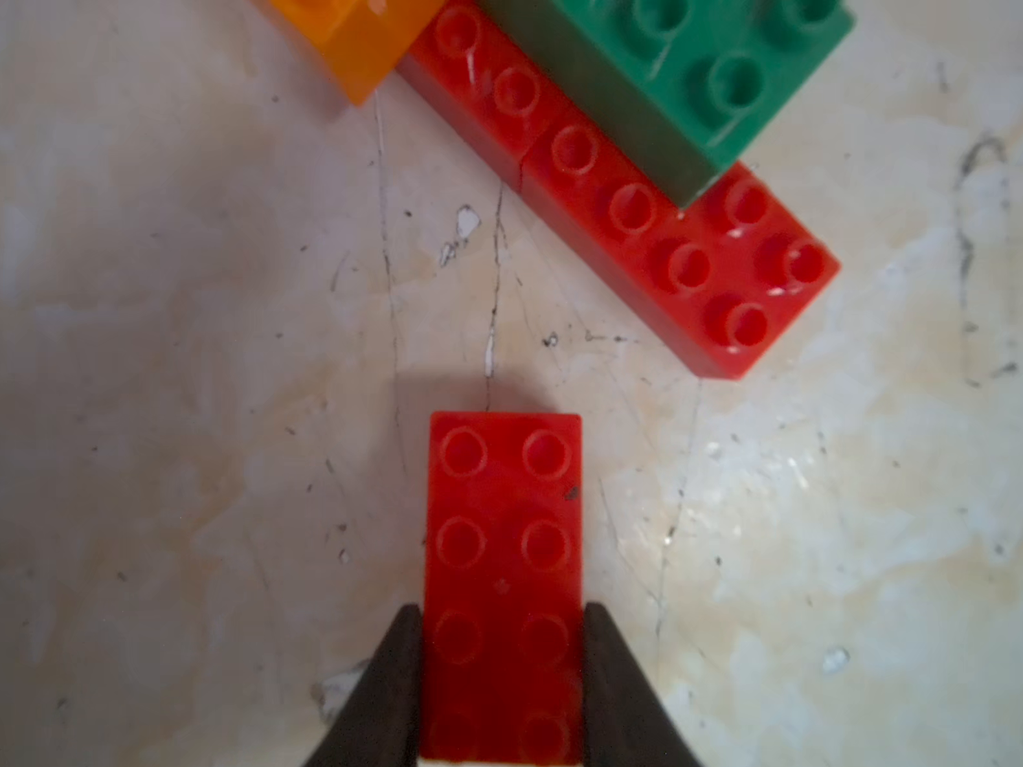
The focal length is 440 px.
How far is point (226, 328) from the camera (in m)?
0.115
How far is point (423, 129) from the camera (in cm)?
11.1
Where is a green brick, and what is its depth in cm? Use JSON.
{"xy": [683, 74], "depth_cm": 7.2}
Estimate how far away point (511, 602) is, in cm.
8.4
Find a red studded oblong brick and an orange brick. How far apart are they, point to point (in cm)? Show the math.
Red studded oblong brick: pixel (502, 602), depth ≈ 8.4 cm
Orange brick: pixel (359, 33), depth ≈ 7.7 cm
Offset in the image plane ≈ 10.0 cm
Depth offset = 8.4 − 7.7 = 0.7 cm
Straight-line distance = √(offset in the image plane² + depth offset²) = √(10.0² + 0.7²) = 10.0 cm
